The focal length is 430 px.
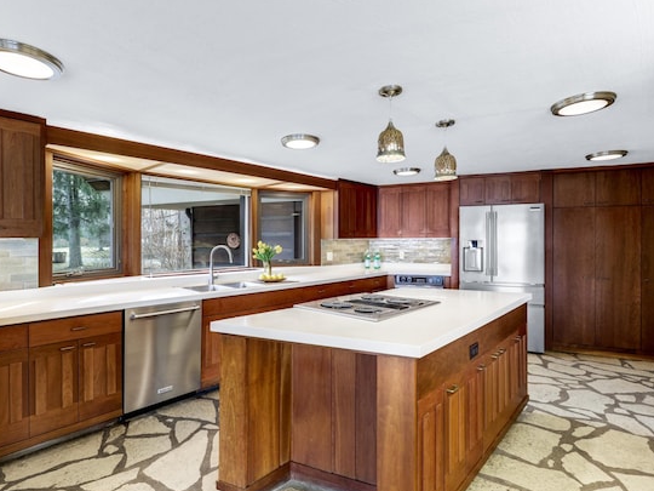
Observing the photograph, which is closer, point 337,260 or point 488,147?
point 488,147

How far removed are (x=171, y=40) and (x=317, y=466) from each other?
7.13ft

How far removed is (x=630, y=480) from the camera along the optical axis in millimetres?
2424

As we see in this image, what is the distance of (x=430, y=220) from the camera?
6.18m

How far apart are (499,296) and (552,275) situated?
2.49 m

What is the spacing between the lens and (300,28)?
1726 mm

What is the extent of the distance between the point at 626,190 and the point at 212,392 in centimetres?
493

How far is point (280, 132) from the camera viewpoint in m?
3.37

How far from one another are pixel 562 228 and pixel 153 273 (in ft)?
15.3

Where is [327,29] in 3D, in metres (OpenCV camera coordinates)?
(0.00, -0.87, 1.74)

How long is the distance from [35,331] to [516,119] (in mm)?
3440

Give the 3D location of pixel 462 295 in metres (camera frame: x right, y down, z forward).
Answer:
(1.05, 0.39, 3.37)

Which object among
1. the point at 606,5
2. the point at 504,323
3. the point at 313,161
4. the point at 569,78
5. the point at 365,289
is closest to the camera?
the point at 606,5

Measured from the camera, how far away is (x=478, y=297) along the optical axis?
3.21 metres

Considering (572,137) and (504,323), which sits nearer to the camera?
(504,323)

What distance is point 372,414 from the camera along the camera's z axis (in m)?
2.11

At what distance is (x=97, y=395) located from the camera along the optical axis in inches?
112

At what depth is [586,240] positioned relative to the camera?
5.12 m

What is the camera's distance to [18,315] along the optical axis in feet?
8.00

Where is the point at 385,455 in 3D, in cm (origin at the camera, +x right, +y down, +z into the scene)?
(24, 85, 176)

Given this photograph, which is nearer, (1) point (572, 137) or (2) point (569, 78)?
(2) point (569, 78)

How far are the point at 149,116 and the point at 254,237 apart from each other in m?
2.52

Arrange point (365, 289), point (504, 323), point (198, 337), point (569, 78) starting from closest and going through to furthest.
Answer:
point (569, 78) < point (504, 323) < point (198, 337) < point (365, 289)
